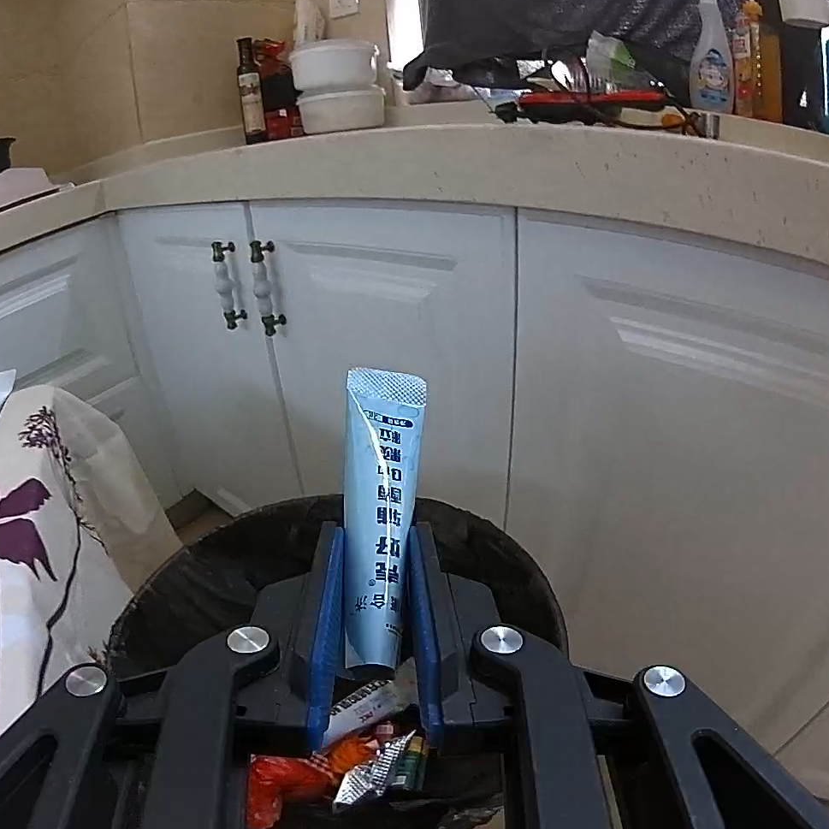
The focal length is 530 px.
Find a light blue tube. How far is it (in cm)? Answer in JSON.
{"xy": [387, 403], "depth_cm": 14.8}
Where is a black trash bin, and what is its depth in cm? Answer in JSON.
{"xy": [206, 589], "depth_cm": 35.1}
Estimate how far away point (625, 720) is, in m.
0.061
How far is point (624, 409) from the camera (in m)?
0.399
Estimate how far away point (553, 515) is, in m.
0.497
